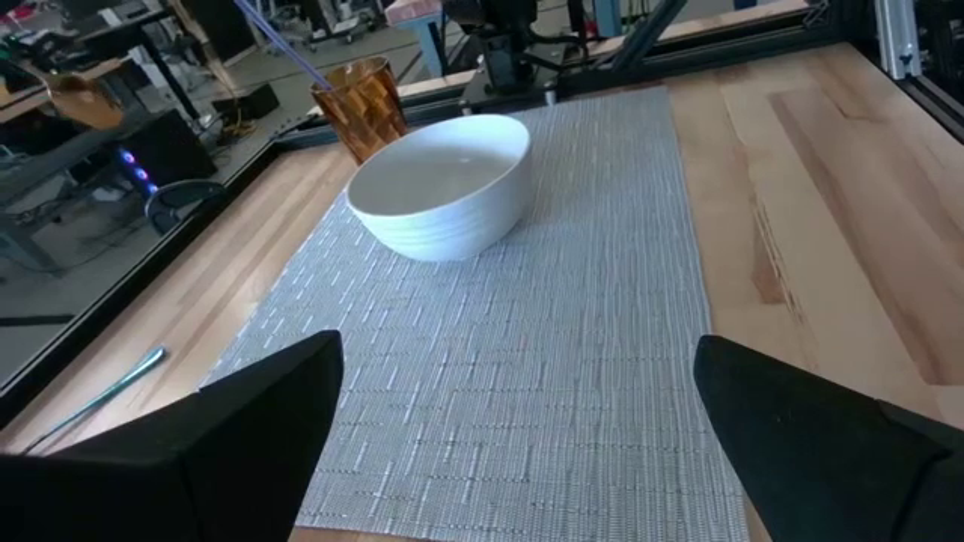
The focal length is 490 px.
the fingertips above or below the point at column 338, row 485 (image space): Above.
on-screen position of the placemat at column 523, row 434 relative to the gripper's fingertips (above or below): Below.
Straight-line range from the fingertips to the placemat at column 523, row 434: 17.5 centimeters.
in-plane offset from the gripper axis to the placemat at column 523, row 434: Right: 1.0 centimeters, then down: 12.0 centimeters.
